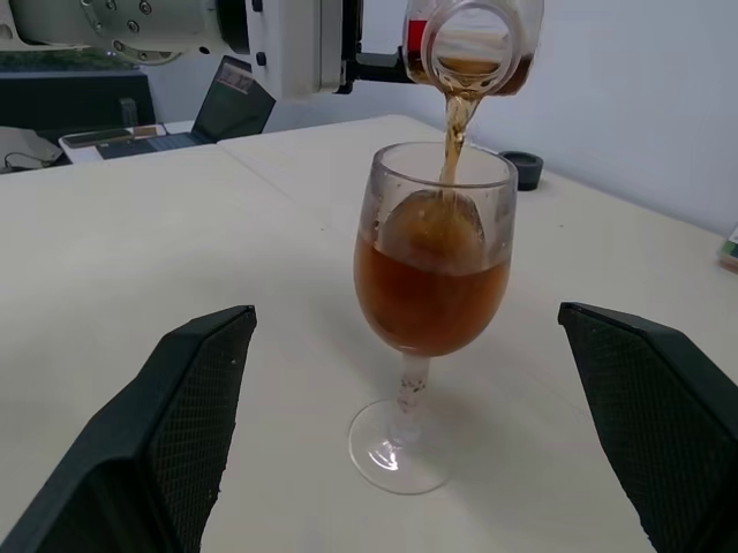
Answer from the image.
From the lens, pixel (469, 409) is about 0.294 m away.
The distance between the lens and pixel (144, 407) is 0.062 m.
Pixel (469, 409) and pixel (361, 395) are 0.071 m apart.
